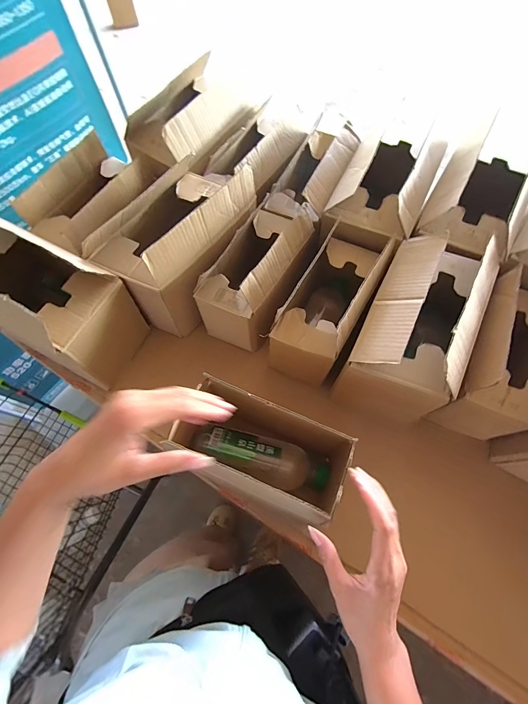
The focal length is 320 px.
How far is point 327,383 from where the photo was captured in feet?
1.77

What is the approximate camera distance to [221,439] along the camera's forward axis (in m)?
0.45

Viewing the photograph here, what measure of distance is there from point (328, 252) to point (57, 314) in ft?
1.31

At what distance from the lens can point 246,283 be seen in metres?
0.44

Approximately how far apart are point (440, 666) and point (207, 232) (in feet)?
4.98

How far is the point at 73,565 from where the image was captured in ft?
2.27

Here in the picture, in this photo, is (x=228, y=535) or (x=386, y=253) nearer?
(x=386, y=253)

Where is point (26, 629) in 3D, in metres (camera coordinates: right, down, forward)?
(-0.209, 0.244, 0.284)

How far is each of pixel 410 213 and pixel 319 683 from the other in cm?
58.6

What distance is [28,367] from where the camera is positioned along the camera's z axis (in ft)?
3.50

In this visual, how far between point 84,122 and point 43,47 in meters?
0.14

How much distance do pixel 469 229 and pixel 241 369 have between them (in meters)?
0.42

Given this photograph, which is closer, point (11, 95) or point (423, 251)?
point (423, 251)

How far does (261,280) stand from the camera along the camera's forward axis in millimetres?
460

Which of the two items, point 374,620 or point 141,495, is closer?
point 374,620

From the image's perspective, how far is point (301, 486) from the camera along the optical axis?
0.47 meters

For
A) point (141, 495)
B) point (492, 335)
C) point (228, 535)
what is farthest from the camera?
point (228, 535)

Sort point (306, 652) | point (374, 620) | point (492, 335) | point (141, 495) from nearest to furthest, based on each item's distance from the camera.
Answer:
point (374, 620) < point (306, 652) < point (492, 335) < point (141, 495)

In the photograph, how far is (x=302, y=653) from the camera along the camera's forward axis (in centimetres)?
34.0

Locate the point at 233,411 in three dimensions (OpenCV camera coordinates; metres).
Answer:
(-0.030, 0.057, 0.309)

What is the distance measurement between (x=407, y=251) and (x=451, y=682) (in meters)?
1.40

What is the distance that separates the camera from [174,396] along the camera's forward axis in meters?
0.28

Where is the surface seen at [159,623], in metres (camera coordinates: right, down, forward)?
(-0.119, 0.308, 0.366)
